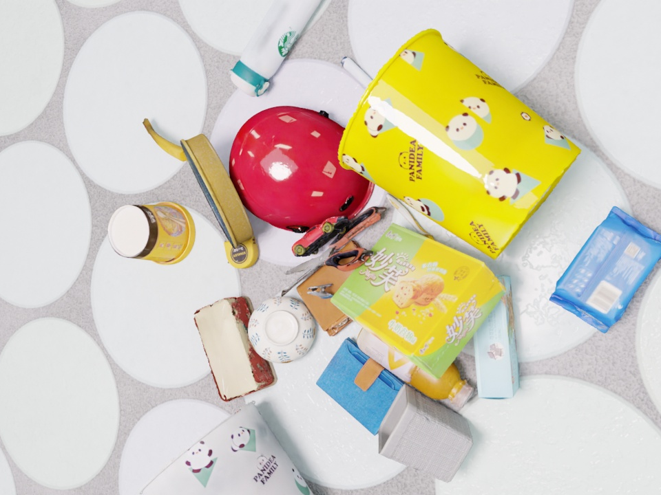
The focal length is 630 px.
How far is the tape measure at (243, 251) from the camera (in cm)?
111.1
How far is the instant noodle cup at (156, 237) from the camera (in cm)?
114.0
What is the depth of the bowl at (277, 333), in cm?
103.7
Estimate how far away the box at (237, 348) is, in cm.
108.8
